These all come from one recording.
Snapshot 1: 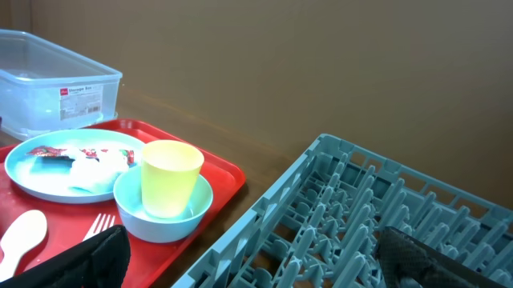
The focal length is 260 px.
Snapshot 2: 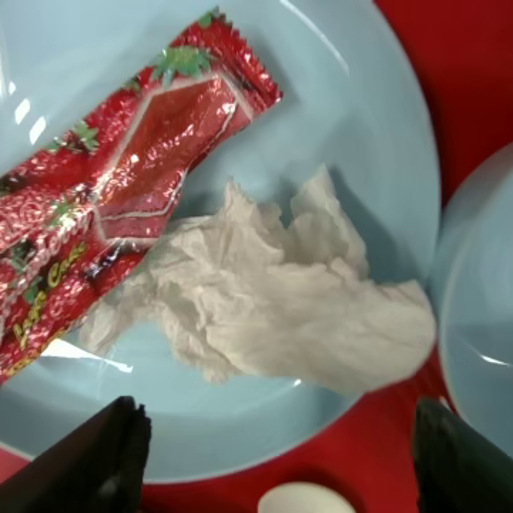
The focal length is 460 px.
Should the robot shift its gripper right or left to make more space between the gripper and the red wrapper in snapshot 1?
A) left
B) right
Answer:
B
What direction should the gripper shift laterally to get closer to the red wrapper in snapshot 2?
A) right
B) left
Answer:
B
